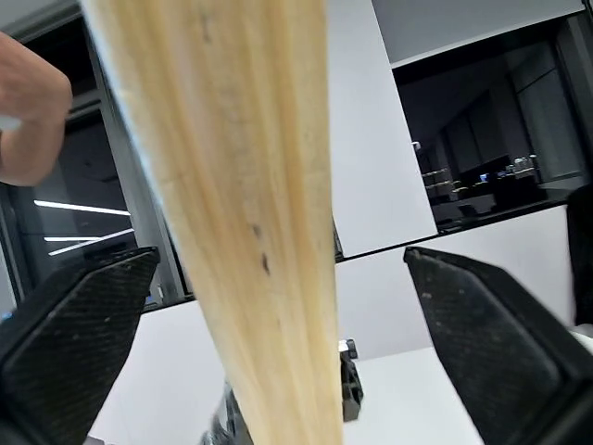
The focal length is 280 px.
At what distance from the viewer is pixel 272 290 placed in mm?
78

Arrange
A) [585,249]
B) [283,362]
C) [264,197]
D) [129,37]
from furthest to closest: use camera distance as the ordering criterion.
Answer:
[585,249]
[283,362]
[264,197]
[129,37]

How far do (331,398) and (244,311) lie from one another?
0.049 metres

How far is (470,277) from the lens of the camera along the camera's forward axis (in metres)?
0.066

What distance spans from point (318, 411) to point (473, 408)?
0.171ft

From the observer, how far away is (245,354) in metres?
0.086

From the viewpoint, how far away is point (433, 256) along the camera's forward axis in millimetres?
83

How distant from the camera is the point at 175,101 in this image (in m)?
0.052

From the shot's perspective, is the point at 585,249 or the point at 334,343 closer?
the point at 334,343

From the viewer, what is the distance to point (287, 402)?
95 millimetres

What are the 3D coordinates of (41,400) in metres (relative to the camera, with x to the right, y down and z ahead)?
(-0.047, 0.031, 0.052)

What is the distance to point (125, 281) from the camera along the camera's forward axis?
0.081 metres

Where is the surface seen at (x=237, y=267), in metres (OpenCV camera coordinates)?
(-0.013, 0.007, 0.073)

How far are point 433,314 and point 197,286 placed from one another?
2.63 inches

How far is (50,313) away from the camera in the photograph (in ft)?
0.187

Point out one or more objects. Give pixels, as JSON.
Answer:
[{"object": "wooden bar", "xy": [243, 177]}]

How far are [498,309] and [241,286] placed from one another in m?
0.058

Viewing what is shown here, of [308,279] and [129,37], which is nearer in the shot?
[129,37]
